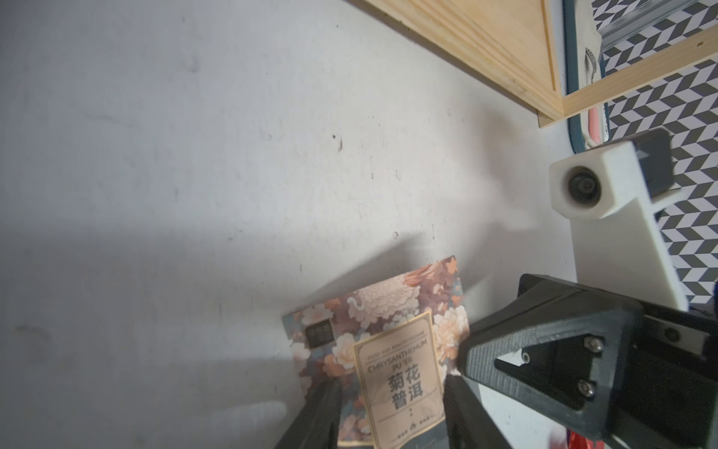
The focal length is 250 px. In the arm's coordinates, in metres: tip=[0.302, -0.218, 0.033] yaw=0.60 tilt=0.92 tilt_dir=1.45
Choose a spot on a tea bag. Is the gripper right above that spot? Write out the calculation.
Tea bag: at (392, 350)
Where the gripper would land: (362, 375)
Error right in the picture ~ 0.014 m
Error up in the picture ~ 0.008 m
Picture right, in the arm's axes = (cos(yaw), sin(yaw)) = (cos(0.60), sin(0.60)) = (0.825, 0.565)
Picture up, in the arm's axes = (-sin(yaw), cos(yaw)) = (-0.565, 0.825)
Move = error right * picture right + error up * picture up = 0.014 * (0.825, 0.565) + 0.008 * (-0.565, 0.825) = (0.007, 0.015) m
New position = tip + move = (0.302, -0.218) + (0.007, 0.015) = (0.309, -0.203) m
Distance to move = sqrt(0.007**2 + 0.015**2) = 0.017 m
Lined up (within 0.02 m)? 0.017 < 0.02, so yes
